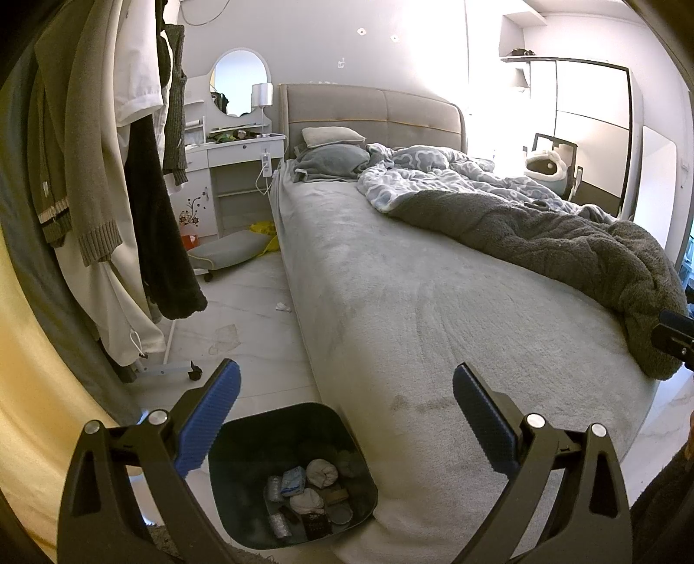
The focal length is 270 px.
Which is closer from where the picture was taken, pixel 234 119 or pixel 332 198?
pixel 332 198

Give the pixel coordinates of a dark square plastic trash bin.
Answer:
(243, 512)

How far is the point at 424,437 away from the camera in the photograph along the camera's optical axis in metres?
0.22

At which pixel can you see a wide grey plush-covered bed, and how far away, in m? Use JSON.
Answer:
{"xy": [434, 304], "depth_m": 0.369}

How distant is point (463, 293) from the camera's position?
1.284 ft

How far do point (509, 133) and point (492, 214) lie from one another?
2202 mm

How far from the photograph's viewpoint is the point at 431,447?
20.9cm

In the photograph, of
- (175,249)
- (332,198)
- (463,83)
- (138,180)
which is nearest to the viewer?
(138,180)

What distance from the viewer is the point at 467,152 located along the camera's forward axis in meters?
2.00

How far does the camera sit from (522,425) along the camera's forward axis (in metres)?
0.06

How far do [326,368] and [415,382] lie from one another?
24.0cm

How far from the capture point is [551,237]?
1.613ft

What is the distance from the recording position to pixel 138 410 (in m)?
0.56

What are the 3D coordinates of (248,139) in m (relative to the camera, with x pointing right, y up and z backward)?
(-0.587, 0.904, -1.372)

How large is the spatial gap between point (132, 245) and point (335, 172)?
39.54 inches

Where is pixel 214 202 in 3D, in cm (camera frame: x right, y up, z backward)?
(-82.2, 53.3, -148.5)

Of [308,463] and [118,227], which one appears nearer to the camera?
[118,227]

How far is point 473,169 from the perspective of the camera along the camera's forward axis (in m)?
1.42

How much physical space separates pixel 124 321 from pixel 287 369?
0.52 metres
